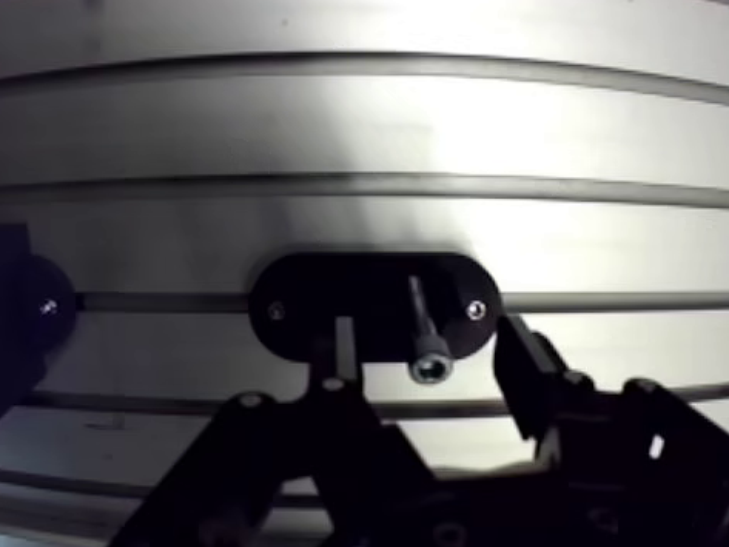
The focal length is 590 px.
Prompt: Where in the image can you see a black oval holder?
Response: (372, 305)

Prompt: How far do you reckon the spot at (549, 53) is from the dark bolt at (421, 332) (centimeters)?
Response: 12.9

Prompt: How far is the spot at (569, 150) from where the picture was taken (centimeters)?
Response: 23.8

